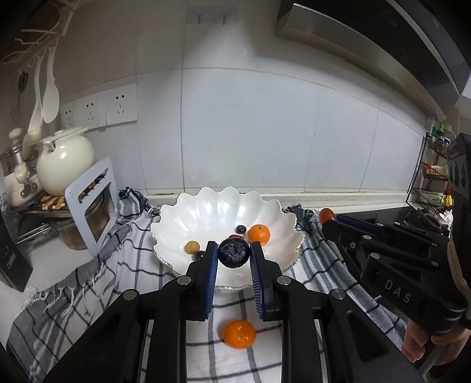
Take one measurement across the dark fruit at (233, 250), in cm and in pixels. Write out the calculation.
True size ≈ 2.1 cm
Edge pixels: (233, 237), (233, 267)
Size in the image = 267 − 237 = 30 px
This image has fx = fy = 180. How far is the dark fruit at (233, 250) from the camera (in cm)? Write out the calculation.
Depth = focal length × true size ÷ size in the image = 180 × 2.1 ÷ 30 = 12.6 cm
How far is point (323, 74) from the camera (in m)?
0.336
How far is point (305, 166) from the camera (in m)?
0.470
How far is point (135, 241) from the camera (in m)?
0.351
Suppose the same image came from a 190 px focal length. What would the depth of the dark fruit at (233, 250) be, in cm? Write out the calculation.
Depth = focal length × true size ÷ size in the image = 190 × 2.1 ÷ 30 = 13.3 cm
